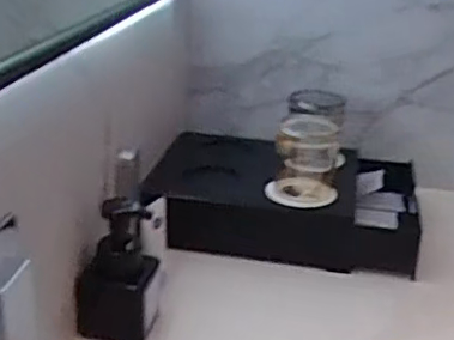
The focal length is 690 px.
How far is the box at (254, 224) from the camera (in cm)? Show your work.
Endpoints: (140, 192), (420, 221)
Real size ≈ 37.4 cm
Size in the image = √((420 - 140)² + (221 - 192)²) = 281 px
Depth = focal length × real size / size in the image = 690 × 37.4 / 281 = 91.8 cm
